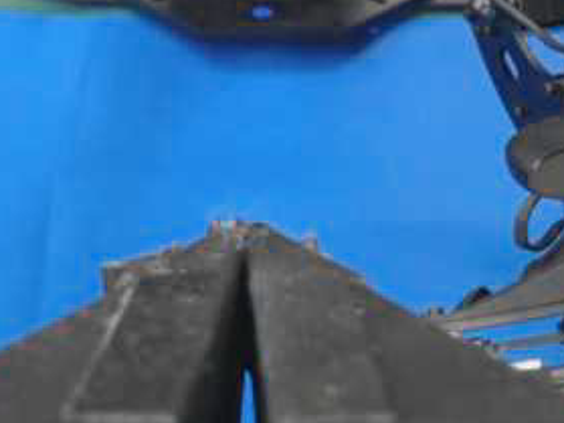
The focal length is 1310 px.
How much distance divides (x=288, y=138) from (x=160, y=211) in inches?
3.53

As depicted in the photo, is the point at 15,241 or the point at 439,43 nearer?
the point at 15,241

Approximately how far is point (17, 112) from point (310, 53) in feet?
0.560

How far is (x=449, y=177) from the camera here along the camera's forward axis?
655 millimetres

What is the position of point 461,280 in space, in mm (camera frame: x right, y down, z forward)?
(81, 31, 591)

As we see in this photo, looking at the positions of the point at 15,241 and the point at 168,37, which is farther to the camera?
the point at 168,37

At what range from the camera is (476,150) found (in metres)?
0.676

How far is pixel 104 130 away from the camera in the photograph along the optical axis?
0.680m

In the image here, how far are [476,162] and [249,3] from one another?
0.179 metres

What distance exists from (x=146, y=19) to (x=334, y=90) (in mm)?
132

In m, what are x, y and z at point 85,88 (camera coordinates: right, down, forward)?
(-0.107, -0.067, 0.715)

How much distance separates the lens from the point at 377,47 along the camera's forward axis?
75.9 cm

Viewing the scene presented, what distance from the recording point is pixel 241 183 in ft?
2.122

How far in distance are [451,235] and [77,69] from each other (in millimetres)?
240

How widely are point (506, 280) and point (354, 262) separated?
2.70 inches

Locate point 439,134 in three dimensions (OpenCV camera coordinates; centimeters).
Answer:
(8.2, -4.0, 68.8)

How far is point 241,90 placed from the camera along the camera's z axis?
28.25 inches

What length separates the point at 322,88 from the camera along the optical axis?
72.2 cm

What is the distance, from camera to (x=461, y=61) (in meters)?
0.749

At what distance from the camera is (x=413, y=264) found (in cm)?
59.9
